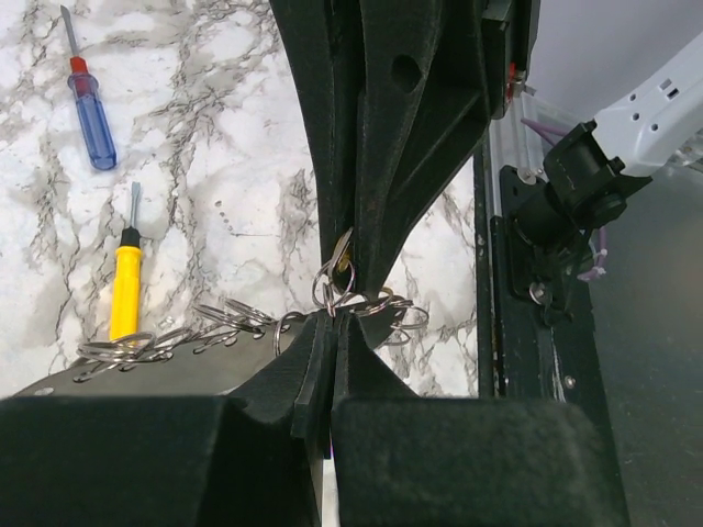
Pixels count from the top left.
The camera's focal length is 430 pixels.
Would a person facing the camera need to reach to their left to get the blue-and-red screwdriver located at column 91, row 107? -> No
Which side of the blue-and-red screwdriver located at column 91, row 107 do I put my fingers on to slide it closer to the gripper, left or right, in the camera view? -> Left
